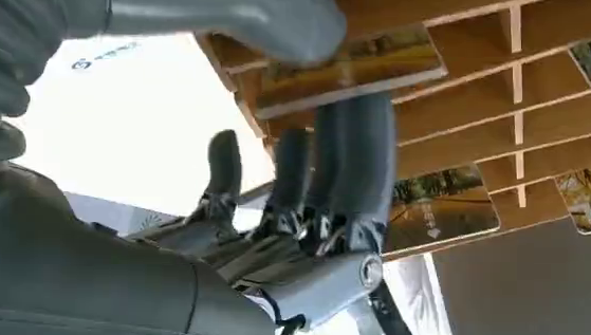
How much further away from here is the spot at column 561, row 323 than the spot at column 460, row 212?
110 millimeters more distance.
Compare the spot at column 257, row 191 with the spot at column 356, row 18: which one is closer to the camera?
I'd say the spot at column 356, row 18.
Report the depth value at the spot at column 530, row 238.
That's 335 millimeters.
